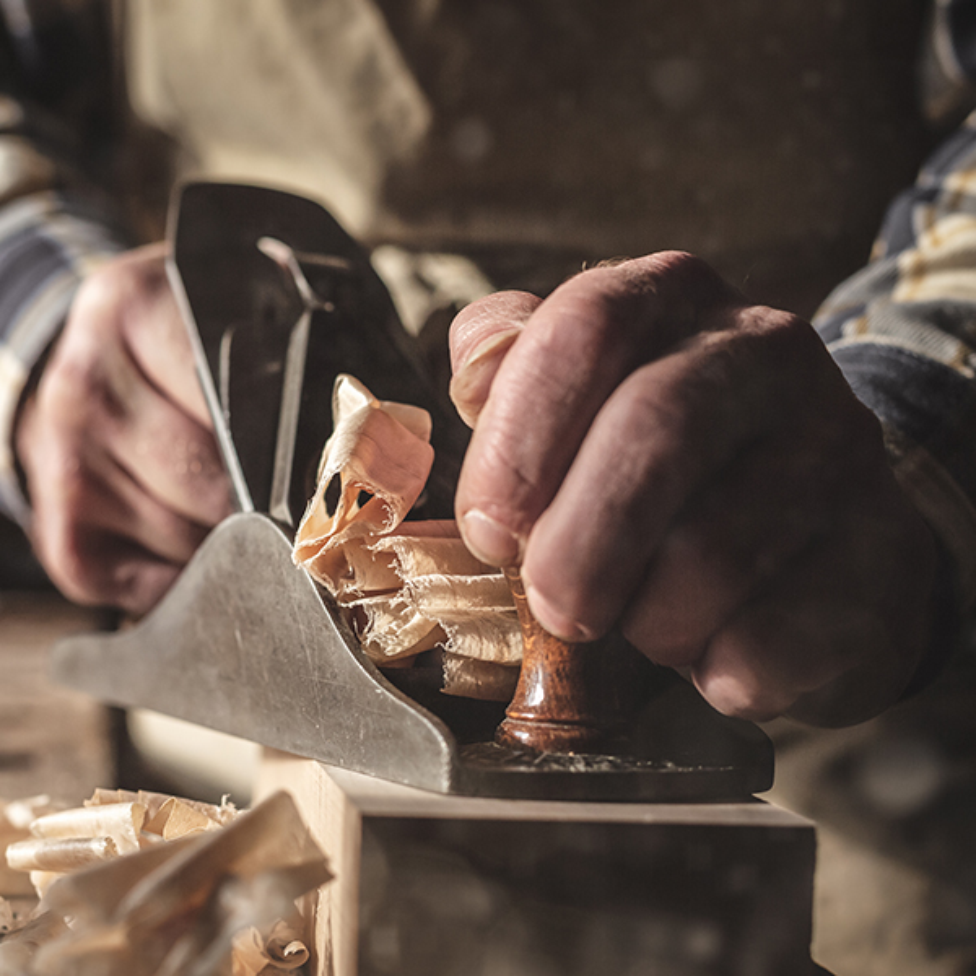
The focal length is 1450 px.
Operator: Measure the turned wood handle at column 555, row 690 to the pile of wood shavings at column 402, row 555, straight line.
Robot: Approximately 4.8 cm
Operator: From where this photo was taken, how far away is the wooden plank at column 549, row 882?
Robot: Approximately 24.8 cm
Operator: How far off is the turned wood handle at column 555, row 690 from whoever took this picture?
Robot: Approximately 28.3 cm
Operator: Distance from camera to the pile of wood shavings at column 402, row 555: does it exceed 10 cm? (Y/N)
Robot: Y
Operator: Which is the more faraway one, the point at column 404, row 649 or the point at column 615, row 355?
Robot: The point at column 404, row 649
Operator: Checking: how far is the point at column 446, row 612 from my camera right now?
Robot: Approximately 30.3 cm
